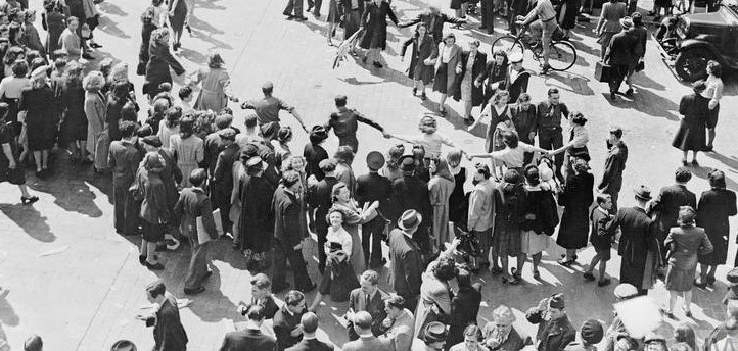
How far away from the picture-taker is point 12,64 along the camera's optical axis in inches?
594

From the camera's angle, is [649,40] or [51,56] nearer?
[51,56]

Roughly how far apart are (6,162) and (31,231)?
1.03 meters

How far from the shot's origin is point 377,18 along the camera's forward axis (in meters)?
18.8

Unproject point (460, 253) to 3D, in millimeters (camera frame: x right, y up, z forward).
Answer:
(1210, -1034, 12892)

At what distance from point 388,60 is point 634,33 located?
491cm

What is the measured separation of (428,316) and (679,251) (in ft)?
11.5

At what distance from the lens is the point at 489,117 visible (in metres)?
17.9

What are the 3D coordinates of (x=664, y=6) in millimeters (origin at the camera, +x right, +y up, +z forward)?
(6594, 3769, 21720)

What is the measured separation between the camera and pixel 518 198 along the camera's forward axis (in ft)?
39.7

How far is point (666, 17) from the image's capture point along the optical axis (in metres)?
20.2

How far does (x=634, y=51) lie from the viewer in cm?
1786

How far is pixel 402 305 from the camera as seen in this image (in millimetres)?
9743

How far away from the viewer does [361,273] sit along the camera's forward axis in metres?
11.7

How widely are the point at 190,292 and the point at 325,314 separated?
1.77 meters

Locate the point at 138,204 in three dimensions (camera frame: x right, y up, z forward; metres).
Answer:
(-3.05, -0.39, 12.91)

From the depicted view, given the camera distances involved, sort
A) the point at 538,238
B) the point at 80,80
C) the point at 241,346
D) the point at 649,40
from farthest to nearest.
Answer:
the point at 649,40 → the point at 80,80 → the point at 538,238 → the point at 241,346

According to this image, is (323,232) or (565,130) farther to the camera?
(565,130)

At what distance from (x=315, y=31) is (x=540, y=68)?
16.3 ft

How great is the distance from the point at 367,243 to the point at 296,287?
107cm

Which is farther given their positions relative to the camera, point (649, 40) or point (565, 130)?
point (649, 40)

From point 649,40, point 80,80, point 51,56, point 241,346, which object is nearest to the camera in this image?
point 241,346

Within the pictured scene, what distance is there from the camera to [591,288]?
42.0 feet
